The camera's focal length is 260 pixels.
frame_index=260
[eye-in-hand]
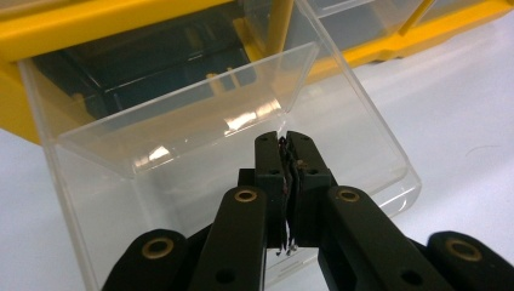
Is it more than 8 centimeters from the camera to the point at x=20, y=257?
Yes.
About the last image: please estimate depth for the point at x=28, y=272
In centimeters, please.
16.2 centimeters.
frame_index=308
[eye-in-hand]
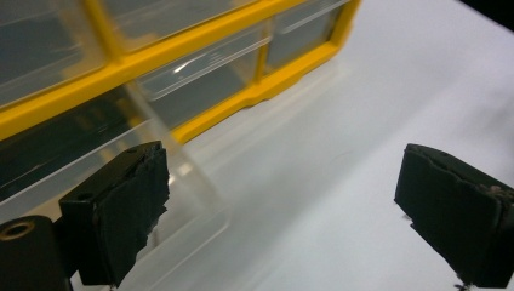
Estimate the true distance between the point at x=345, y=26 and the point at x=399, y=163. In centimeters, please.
16.6 centimeters.
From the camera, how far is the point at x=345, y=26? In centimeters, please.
30.2 centimeters.
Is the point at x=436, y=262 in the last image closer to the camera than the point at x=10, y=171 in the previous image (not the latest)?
No.
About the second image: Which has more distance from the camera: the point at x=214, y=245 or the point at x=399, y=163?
The point at x=399, y=163.
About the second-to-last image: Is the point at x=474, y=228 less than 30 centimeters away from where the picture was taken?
Yes.
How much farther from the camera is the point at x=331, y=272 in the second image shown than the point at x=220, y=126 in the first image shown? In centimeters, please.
4.3 centimeters.
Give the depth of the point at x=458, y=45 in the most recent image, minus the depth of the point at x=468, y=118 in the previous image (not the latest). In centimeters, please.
16.6 centimeters.
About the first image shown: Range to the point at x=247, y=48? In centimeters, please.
20.1 centimeters.
